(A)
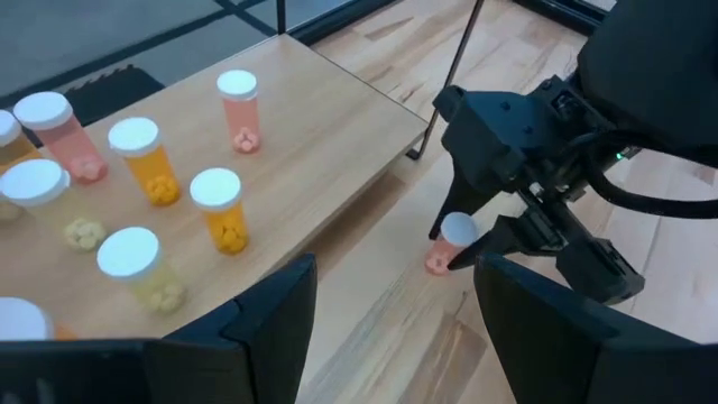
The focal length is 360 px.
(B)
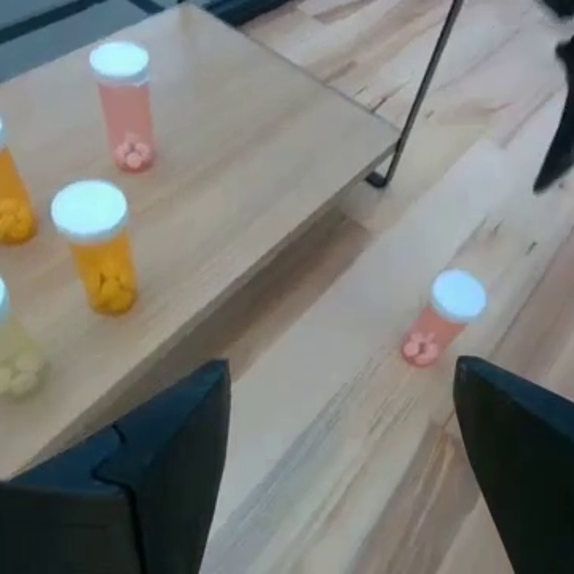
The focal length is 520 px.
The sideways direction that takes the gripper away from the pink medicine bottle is left.
